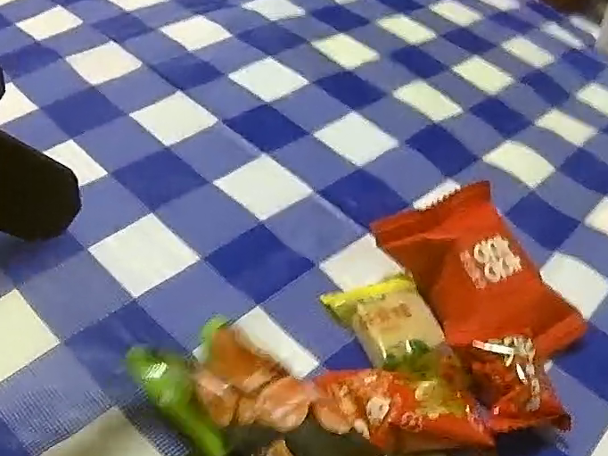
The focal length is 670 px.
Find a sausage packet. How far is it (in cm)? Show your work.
Location: (462, 252)
Edge pixels: (434, 311), (522, 248)
Span in the image = √((522 − 434)² + (311 − 248)²) = 108 px
Real span ≈ 3.5 cm
Depth = focal length × real span ÷ span in the image = 670 × 3.5 ÷ 108 = 21.7 cm
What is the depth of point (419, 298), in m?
0.212
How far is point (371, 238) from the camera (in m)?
0.240
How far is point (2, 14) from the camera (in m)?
0.300
